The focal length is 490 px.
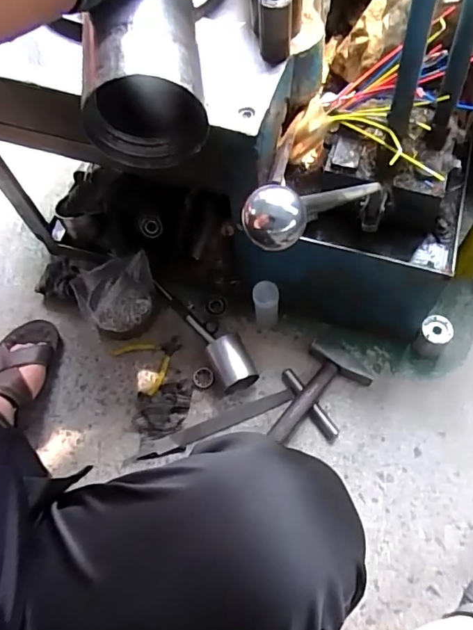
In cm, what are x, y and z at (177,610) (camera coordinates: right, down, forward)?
(-3.4, 18.2, 31.3)

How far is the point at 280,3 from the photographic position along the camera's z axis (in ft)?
1.77

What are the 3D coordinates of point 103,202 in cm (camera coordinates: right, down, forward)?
(-23.3, -20.3, 90.0)

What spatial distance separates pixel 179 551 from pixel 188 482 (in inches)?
1.65

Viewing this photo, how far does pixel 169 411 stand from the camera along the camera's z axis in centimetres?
85.2

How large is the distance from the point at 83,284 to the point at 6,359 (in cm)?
18.1

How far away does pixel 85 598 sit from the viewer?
33.4cm

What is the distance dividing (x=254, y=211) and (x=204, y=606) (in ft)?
0.80

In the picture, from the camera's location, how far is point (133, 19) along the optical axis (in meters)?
0.46

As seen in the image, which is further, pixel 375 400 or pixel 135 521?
pixel 375 400

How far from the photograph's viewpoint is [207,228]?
0.88 metres

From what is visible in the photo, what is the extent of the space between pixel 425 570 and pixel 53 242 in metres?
0.88

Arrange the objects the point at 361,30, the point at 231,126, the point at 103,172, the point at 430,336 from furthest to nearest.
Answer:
the point at 103,172 > the point at 430,336 > the point at 361,30 > the point at 231,126

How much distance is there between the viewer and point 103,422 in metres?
0.88

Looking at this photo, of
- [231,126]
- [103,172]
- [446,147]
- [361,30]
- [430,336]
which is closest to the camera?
[231,126]

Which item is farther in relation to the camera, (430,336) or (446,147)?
(430,336)

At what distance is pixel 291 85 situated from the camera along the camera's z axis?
64.5 centimetres

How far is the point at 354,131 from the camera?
638 millimetres

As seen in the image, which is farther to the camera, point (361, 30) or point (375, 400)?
point (375, 400)

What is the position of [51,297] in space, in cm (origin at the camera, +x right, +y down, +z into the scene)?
(-34.2, -3.5, 96.5)

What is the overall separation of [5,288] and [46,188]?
251 millimetres

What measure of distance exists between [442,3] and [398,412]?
2.067 ft

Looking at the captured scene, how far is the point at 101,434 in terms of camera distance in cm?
87.5
